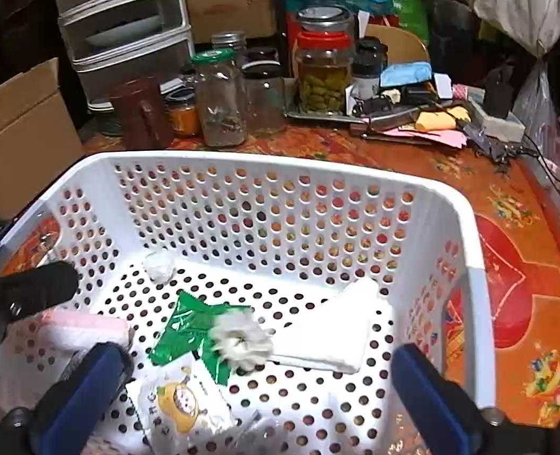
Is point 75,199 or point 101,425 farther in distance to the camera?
point 75,199

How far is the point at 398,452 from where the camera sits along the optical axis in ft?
0.480

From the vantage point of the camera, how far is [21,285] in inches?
3.73

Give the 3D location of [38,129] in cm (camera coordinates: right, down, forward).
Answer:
(-38.6, -16.8, 40.8)

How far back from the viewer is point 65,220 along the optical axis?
0.765ft

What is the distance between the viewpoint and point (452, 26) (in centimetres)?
76.4

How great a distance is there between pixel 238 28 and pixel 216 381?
2.935 ft

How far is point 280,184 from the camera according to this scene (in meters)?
0.225

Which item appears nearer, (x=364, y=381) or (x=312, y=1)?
(x=364, y=381)

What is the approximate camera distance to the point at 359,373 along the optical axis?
0.707 feet

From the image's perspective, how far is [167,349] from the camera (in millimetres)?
230

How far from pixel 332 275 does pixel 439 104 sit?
401 mm

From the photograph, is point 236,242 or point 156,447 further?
point 236,242

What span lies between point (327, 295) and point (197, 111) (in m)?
0.363

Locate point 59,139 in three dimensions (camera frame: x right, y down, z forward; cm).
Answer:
(-37.1, -15.9, 45.4)

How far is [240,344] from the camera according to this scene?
0.723ft

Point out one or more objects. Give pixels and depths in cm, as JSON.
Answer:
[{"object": "white basket", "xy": [467, 226], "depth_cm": 15.9}, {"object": "green packet", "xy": [190, 327], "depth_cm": 24.2}, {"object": "ribbed white toy", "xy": [241, 338], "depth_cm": 22.3}]

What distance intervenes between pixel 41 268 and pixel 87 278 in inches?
6.87
